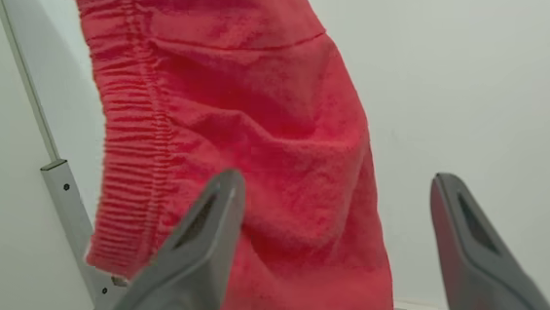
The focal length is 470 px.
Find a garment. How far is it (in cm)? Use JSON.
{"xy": [225, 87], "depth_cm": 15.6}
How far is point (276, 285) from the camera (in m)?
0.167
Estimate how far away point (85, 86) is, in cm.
90.1
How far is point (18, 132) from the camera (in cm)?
78.4
